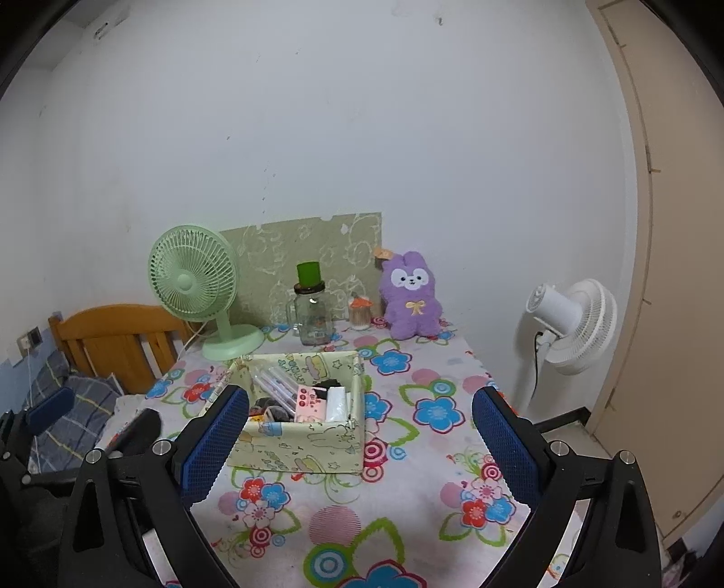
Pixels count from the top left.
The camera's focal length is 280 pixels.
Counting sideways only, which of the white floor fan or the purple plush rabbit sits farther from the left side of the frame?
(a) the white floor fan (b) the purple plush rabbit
(a) the white floor fan
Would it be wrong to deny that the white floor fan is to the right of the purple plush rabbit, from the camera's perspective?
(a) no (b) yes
(b) yes
